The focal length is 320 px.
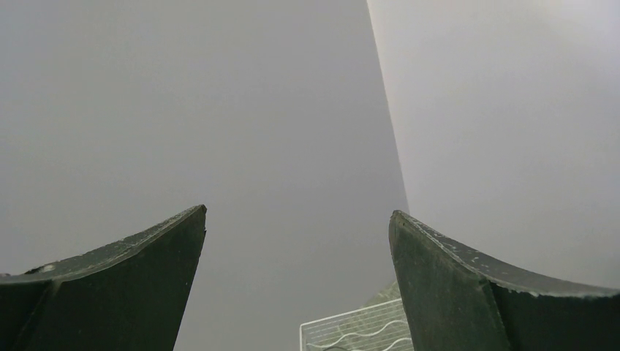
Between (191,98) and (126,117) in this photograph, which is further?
(191,98)

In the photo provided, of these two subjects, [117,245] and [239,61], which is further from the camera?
[239,61]

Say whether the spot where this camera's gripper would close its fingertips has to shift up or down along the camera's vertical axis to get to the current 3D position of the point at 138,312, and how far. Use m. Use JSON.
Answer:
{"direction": "down", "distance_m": 0.022}

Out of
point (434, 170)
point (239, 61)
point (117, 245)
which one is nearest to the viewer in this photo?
point (117, 245)

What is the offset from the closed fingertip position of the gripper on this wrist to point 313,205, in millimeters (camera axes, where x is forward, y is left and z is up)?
(618, -16, -51)

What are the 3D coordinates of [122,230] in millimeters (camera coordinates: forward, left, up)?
(538, 321, -91)

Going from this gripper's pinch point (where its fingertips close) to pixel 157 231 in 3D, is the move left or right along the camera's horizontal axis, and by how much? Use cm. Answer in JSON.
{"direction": "left", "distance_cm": 4.7}

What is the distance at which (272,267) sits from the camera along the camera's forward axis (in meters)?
0.711

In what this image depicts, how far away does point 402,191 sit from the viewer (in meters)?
0.956

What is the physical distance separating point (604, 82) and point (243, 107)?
25.67 inches

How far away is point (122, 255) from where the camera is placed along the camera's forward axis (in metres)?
0.087

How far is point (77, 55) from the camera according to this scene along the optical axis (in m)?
0.494

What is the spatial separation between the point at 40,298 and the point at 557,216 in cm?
83.2

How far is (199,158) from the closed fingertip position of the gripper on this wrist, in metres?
0.506

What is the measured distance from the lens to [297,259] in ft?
2.453

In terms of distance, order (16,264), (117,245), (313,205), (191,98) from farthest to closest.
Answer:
(313,205) > (191,98) > (16,264) > (117,245)

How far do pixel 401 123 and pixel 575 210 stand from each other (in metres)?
0.439

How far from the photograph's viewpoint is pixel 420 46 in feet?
2.512

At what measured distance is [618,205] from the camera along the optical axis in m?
0.575

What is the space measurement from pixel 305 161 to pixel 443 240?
0.650 m

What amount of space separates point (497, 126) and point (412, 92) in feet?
0.745

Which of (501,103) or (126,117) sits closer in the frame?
(126,117)

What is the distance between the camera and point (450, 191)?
84.1 centimetres

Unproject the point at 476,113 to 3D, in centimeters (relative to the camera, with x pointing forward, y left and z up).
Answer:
(71.7, -38.2, 14.6)

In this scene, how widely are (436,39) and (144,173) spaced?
0.689 meters

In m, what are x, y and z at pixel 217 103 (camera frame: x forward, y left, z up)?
(0.625, 0.182, 0.147)

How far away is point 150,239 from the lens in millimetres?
101
